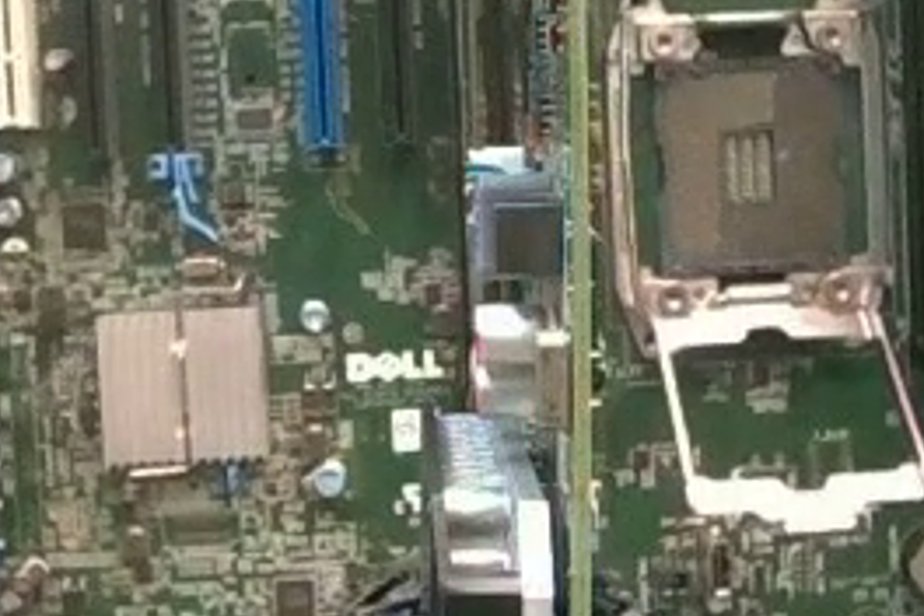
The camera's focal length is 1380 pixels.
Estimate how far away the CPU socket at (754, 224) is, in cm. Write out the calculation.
Physical span: about 14.0 cm
Opposite edges: (730, 16), (790, 530)
Span in the image = sqrt((790 - 730)^2 + (530 - 16)^2) = 517 px
Depth = focal length * physical span / span in the image = 1380 * 14.0 / 517 = 37.4 cm
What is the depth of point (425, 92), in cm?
37.7
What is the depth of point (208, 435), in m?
0.37
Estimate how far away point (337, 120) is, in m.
0.37
